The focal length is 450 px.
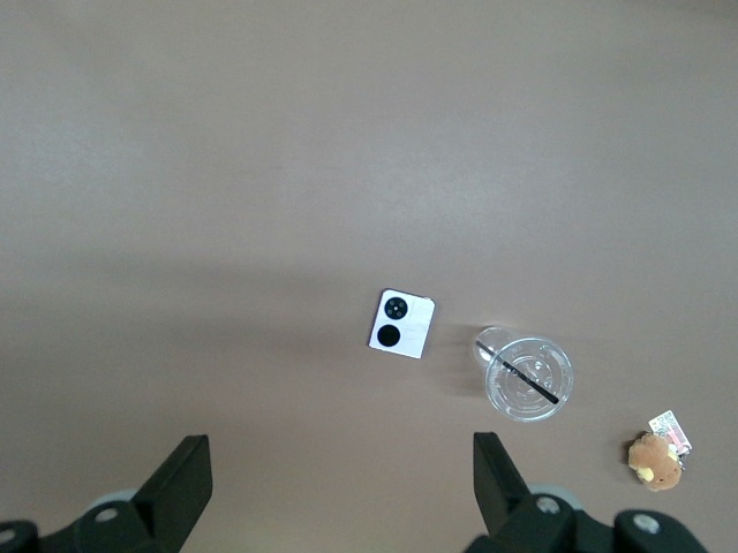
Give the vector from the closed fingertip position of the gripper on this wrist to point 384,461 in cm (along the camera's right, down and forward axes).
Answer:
(2.9, 20.8, 48.5)

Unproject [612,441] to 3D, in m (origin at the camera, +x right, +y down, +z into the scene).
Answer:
(0.351, 0.238, 0.643)

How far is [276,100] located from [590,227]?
45.7 centimetres

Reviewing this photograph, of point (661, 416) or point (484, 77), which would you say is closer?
point (484, 77)

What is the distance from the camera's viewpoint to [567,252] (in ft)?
2.003

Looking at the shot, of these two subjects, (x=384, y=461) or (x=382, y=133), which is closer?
(x=382, y=133)

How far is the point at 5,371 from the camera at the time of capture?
634 millimetres

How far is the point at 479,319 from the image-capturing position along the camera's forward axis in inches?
24.52

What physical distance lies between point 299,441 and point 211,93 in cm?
49.7

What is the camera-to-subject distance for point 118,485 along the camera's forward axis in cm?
65.5

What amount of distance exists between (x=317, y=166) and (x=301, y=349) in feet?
0.833

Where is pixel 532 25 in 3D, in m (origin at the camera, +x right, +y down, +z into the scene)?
(0.208, -0.328, 0.573)

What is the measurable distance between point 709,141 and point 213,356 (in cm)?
73.8

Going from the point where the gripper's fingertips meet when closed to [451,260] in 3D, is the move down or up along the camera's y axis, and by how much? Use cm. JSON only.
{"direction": "up", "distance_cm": 8.4}

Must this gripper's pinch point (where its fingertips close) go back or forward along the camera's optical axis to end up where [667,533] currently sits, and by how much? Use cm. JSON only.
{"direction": "back", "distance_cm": 7.2}

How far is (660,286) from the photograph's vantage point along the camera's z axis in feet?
2.019

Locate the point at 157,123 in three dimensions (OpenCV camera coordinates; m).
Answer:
(-0.286, -0.207, 0.592)

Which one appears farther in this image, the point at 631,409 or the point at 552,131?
the point at 631,409

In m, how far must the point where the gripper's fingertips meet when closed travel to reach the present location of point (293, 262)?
0.468

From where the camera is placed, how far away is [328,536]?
0.663 m

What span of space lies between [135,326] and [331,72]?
0.442m

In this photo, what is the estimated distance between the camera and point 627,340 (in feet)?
2.050

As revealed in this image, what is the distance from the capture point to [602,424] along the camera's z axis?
640 mm

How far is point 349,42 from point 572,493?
710 mm

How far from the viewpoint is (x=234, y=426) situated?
643 mm
